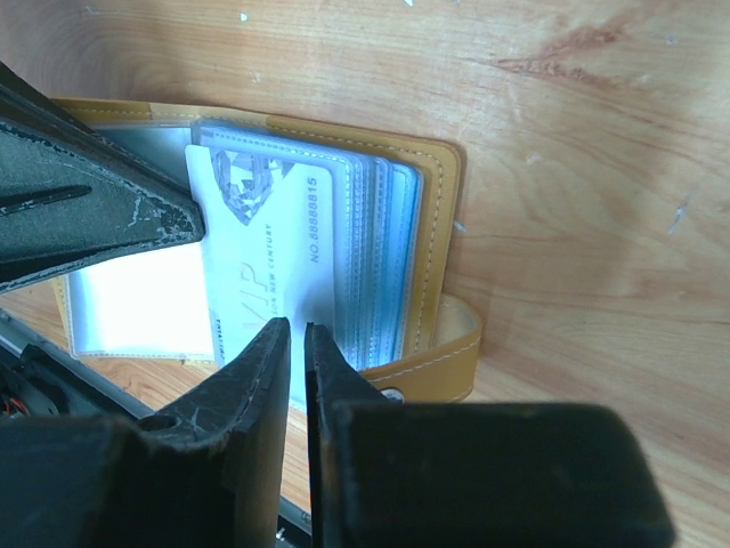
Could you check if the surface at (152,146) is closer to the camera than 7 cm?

no

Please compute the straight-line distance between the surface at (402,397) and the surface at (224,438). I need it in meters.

around 0.069 m

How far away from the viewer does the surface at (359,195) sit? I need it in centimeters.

around 12.5 cm

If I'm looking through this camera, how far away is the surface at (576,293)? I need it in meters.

around 0.121 m

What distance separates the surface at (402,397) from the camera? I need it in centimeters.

around 12.2 cm

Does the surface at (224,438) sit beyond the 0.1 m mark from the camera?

no

